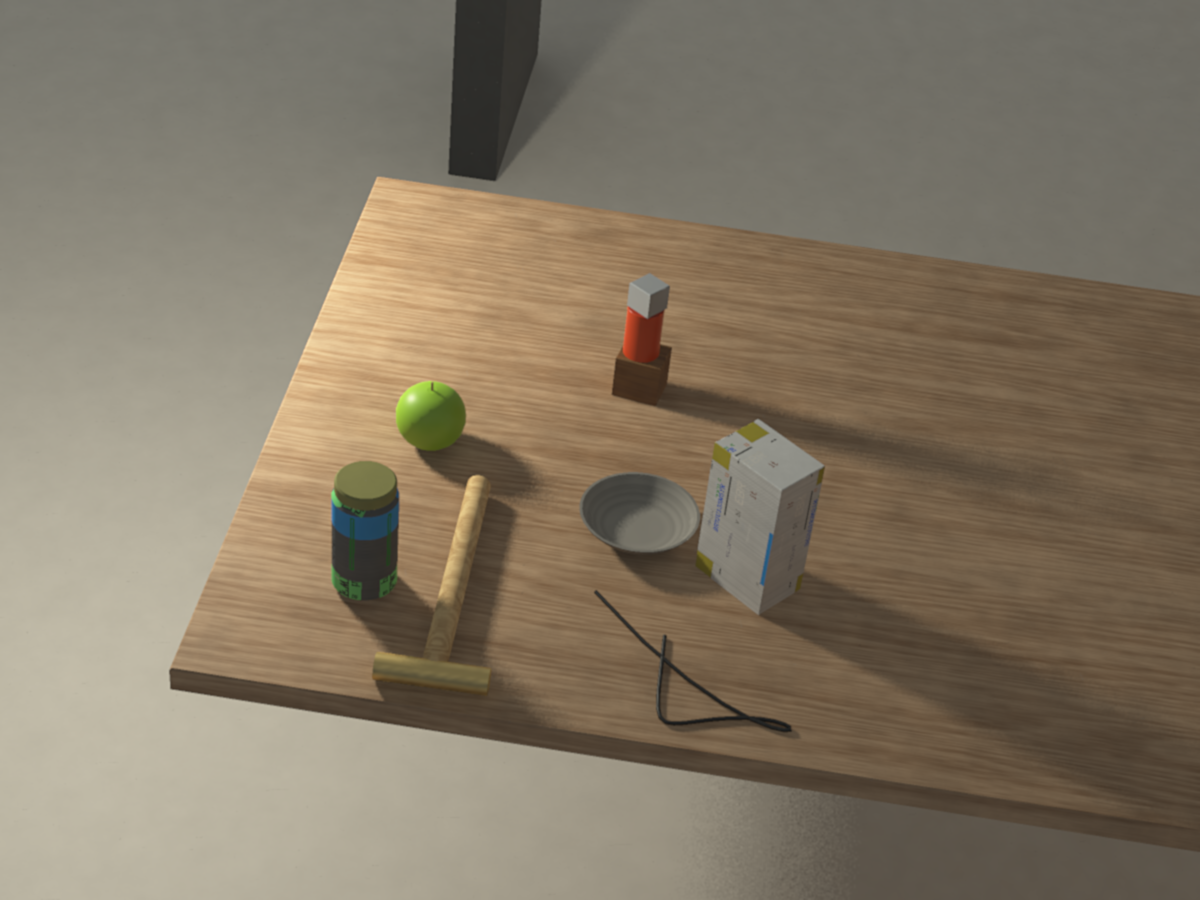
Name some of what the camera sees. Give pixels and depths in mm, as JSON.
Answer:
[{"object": "block", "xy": [641, 377], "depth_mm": 2263}]

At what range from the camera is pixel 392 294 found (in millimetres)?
2409

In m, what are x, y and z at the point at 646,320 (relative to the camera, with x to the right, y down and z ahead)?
(0.051, -0.143, 2.217)

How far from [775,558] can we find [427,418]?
41.3 centimetres

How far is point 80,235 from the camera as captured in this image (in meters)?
3.795

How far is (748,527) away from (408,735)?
105.3 centimetres

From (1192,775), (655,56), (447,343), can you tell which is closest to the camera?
(1192,775)

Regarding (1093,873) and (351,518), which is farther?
(1093,873)

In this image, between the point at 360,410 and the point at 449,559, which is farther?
the point at 360,410

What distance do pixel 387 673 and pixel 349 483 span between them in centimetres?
18.6

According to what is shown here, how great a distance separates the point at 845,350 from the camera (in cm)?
240.0

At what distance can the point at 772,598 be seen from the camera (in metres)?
2.033

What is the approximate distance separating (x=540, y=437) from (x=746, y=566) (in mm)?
325

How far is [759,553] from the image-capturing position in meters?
1.990

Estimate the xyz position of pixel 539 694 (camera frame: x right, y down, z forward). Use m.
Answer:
(-0.058, 0.234, 1.920)

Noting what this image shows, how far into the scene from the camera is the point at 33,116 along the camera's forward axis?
4111mm

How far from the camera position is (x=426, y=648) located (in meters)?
1.926

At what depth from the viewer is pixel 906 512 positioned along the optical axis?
2177 millimetres
